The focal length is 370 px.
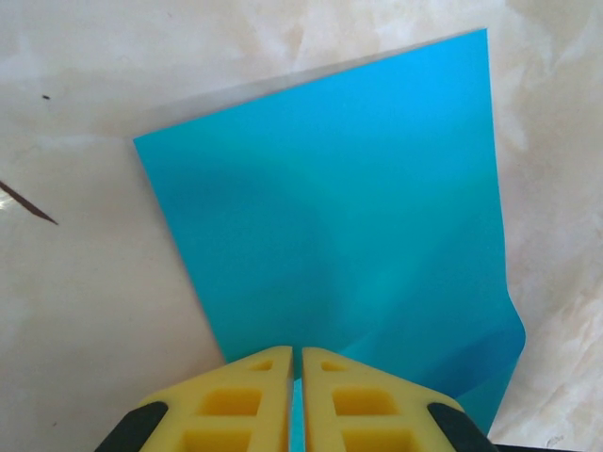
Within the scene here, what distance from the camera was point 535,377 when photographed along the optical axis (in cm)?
15.0

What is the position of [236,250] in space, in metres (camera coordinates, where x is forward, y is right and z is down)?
(0.081, -0.013, 0.005)

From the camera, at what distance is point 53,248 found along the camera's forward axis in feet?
0.215

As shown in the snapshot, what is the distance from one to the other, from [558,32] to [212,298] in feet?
0.415

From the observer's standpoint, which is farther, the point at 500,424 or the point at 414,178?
the point at 500,424

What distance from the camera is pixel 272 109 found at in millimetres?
78

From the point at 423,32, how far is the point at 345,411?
8.9 centimetres

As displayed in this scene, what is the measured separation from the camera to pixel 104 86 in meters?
0.063

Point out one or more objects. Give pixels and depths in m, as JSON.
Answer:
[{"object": "sheet", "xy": [330, 217], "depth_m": 0.089}]

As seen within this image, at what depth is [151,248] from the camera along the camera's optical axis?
7.3cm

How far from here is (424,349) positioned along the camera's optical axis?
11.5cm

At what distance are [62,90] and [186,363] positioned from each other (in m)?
0.058

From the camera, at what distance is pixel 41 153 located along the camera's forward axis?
0.202ft

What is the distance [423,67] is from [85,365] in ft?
0.333

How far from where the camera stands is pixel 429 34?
0.091m

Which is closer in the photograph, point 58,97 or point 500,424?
point 58,97

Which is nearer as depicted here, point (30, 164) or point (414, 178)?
point (30, 164)

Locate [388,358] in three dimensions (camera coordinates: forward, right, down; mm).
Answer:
(109, 27, 38)
